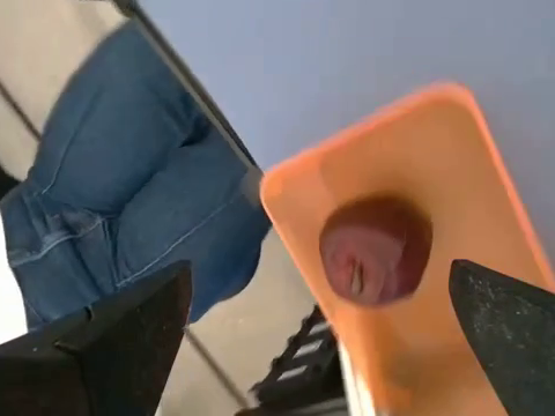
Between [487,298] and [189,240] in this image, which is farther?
[189,240]

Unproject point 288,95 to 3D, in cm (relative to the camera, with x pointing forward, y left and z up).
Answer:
(26.4, -0.8, 8.0)

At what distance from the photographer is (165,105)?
1.518 ft

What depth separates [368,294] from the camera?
0.200m

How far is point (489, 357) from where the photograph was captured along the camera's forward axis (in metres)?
0.088

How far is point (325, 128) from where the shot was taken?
26.0 cm

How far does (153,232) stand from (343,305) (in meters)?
0.307

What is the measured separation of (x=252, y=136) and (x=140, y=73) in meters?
0.237

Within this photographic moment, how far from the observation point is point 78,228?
1.678 feet

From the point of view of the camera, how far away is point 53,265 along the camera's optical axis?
1.644 feet

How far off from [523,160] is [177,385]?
1.791 meters

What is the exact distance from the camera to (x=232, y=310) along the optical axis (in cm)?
128.1

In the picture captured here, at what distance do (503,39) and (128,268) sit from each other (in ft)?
1.566

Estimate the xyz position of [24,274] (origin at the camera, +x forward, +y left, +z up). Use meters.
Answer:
(0.501, 0.338, -0.089)

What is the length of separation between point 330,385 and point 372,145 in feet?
0.823

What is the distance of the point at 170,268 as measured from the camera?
10.0 centimetres

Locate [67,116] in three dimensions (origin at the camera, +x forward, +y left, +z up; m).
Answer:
(0.479, 0.268, 0.117)

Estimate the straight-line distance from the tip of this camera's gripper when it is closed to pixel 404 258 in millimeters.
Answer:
102

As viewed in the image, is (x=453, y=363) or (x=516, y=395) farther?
(x=453, y=363)

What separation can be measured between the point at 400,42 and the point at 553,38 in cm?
7.4

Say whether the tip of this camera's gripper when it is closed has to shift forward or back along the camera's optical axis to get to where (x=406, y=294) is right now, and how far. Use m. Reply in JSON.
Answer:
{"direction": "forward", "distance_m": 0.096}

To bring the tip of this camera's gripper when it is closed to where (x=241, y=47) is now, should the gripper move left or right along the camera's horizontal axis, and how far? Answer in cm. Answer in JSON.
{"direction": "left", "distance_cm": 3.8}

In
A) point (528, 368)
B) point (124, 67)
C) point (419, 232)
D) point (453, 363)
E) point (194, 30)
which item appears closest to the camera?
point (528, 368)

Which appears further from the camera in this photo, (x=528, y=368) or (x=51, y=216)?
(x=51, y=216)

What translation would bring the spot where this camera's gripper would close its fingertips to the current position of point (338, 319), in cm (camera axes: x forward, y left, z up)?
(14.9, -3.0, -5.8)

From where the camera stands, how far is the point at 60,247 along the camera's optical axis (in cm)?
50.2

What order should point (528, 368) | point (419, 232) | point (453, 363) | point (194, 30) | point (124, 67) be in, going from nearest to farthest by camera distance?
point (528, 368) < point (419, 232) < point (453, 363) < point (194, 30) < point (124, 67)
